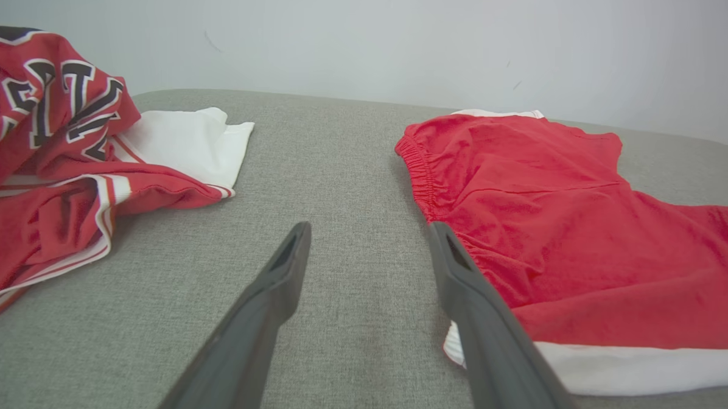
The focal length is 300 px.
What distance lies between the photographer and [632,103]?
58.1cm

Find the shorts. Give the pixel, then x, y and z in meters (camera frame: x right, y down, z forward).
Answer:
[556, 233], at (0.139, 0.021, 0.213)

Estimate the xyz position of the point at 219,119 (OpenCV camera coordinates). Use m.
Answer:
(-0.141, -0.083, 0.286)

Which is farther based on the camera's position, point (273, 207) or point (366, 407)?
point (273, 207)

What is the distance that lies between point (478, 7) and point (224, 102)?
1.398 ft

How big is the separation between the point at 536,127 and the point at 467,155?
17.9 centimetres

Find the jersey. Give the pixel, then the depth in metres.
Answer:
(56,171), 0.190 metres

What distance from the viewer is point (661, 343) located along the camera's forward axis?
0.170 meters

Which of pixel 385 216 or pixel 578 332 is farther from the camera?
pixel 385 216

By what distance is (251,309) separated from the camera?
0.233 feet

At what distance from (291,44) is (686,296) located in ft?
1.903

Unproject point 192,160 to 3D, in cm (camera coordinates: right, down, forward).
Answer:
(-14.3, -3.7, 24.5)

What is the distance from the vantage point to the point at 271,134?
11.96 inches

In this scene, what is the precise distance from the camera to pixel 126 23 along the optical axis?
48.0 cm

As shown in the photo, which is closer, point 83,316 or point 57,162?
point 83,316

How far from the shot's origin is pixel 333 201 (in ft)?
0.770

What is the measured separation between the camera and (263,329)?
0.070m

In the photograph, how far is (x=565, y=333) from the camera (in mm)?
164

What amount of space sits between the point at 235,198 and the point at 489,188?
0.196m
